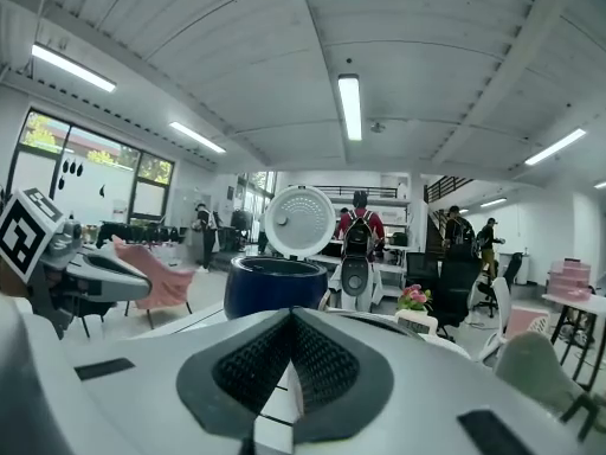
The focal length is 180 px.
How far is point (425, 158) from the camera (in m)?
3.029
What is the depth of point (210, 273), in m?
3.529
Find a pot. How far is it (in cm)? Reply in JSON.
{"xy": [260, 282], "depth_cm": 38.5}
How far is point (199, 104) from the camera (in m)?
2.262
